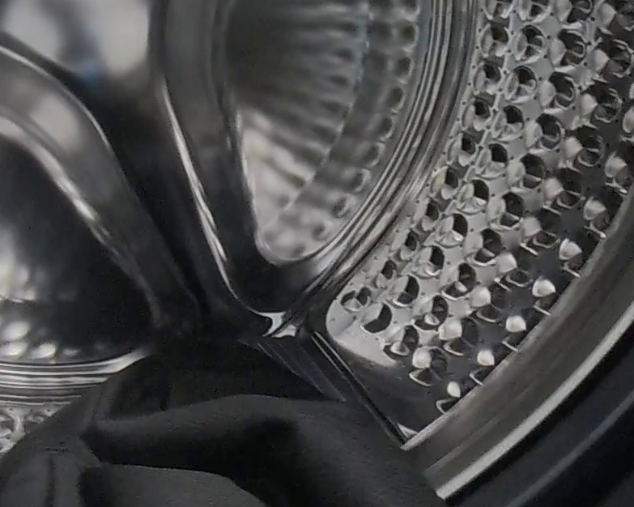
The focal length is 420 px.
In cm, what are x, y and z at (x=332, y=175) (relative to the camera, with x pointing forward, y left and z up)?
(31.4, -1.1, 5.6)

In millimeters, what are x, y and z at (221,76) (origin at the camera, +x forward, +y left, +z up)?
(241, 51, 103)

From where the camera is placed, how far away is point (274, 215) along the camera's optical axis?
0.300 meters

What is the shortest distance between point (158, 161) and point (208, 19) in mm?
83

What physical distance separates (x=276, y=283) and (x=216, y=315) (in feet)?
0.167

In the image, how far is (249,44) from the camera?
24.7 cm

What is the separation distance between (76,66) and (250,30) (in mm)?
98

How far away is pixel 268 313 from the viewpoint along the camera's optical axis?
1.031ft

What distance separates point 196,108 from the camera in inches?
9.36

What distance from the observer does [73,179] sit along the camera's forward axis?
0.731ft

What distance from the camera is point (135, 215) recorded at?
0.244 m

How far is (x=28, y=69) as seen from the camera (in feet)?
0.633

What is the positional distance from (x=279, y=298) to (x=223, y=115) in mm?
137

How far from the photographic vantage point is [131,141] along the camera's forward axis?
0.747ft

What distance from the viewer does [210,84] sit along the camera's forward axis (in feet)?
0.781

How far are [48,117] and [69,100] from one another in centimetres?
1.5

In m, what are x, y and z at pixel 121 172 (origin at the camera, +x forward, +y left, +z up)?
(0.232, 0.108, 0.051)
